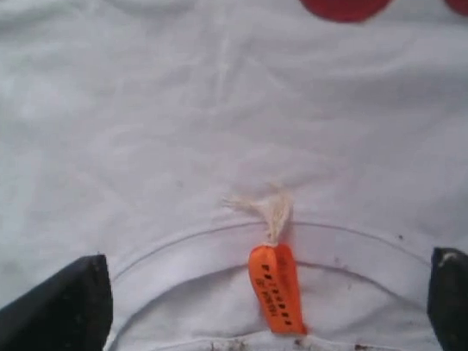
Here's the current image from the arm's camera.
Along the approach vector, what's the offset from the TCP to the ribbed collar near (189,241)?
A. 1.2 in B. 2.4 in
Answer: B.
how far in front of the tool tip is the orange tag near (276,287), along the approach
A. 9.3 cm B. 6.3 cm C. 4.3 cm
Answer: C.
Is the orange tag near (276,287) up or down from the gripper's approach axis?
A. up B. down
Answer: B.
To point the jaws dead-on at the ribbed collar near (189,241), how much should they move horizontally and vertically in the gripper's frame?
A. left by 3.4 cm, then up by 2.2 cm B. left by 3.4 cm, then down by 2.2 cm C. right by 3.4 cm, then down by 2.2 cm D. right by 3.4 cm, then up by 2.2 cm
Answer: B.
